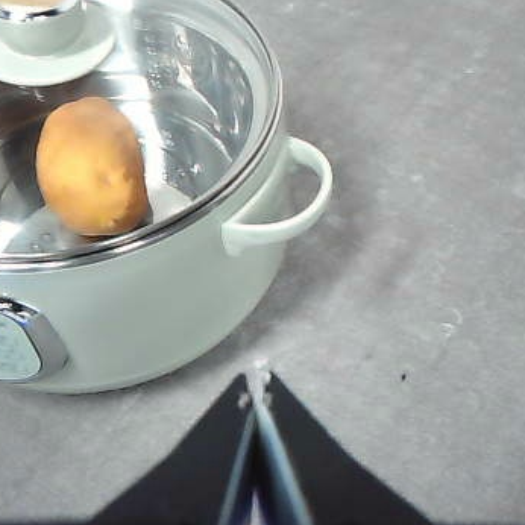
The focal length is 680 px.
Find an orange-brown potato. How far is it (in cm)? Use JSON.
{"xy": [87, 155], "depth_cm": 38.4}
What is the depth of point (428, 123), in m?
0.548
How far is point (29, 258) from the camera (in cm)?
29.5
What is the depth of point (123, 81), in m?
0.445
